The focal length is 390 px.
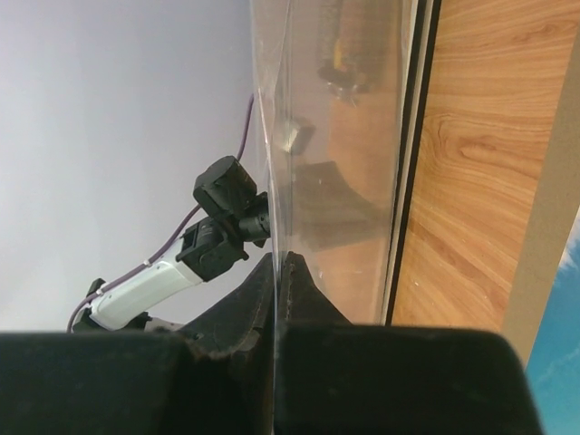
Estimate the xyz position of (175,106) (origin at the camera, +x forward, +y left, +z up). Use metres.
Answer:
(0.855, 0.252, 0.244)

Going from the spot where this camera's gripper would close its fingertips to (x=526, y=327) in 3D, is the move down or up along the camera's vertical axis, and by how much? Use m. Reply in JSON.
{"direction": "down", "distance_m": 0.052}

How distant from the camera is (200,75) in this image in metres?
0.841

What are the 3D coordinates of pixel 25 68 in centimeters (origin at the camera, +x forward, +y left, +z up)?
(79.1, 54.0, 30.5)

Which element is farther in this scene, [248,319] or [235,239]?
[235,239]

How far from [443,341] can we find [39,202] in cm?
102.3

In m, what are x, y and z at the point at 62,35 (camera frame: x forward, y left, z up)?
(0.783, 0.460, 0.368)

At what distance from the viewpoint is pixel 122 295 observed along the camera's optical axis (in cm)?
55.6

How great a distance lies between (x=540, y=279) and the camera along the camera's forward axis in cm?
23.1

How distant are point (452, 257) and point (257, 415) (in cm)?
30.0

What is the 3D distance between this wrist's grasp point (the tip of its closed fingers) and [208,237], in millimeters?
378

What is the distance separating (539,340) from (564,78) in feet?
0.505

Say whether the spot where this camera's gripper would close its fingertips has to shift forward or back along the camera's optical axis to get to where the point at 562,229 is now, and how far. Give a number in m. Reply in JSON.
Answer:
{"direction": "forward", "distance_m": 0.066}

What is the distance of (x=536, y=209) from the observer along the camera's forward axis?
0.771 feet

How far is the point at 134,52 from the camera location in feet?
2.662

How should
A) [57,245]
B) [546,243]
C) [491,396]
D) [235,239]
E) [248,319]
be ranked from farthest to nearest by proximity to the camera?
[57,245] > [235,239] > [546,243] > [248,319] > [491,396]

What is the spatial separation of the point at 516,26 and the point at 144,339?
31.8 centimetres

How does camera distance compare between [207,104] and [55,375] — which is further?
[207,104]

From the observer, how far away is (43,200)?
0.876m

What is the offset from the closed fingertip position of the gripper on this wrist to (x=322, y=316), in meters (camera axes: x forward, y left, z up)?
(-0.065, -0.011, -0.005)

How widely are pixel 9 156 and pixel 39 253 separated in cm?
22.9

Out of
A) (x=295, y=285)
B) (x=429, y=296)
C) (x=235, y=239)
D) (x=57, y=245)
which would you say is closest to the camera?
(x=295, y=285)

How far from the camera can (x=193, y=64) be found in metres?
0.834

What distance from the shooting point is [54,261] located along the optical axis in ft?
3.026

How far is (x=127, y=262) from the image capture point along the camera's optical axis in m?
0.945

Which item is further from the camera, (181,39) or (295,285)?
(181,39)

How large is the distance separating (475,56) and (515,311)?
20.0 cm
